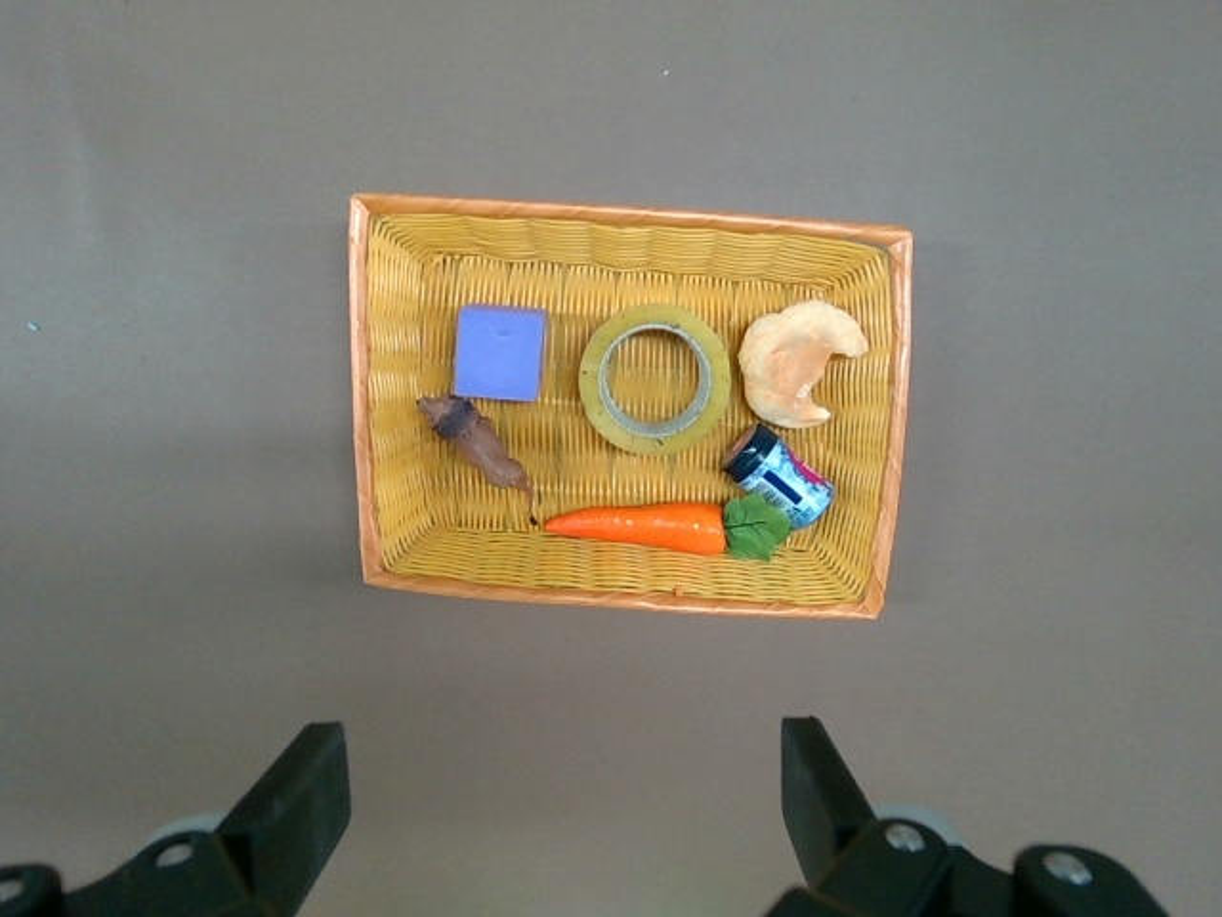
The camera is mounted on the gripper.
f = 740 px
the basket seen at column 443, row 533 width (real) - 391 mm
the tape seen at column 642, row 438 range from camera - 572 mm
the tape seen at column 642, row 438 width estimate - 114 mm
